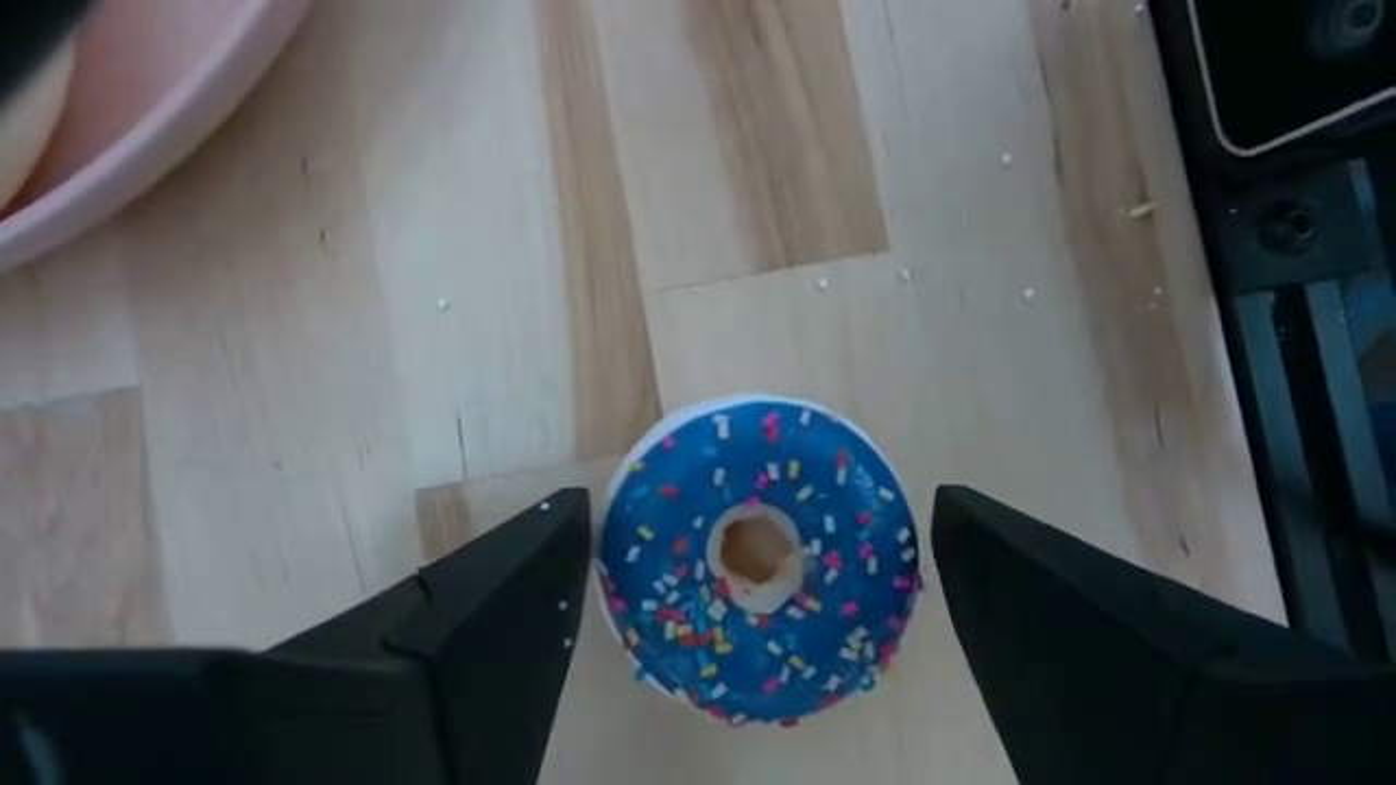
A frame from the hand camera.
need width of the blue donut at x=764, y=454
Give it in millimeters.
46 mm
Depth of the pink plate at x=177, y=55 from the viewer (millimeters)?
107 mm
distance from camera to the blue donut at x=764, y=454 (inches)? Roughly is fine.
4 in
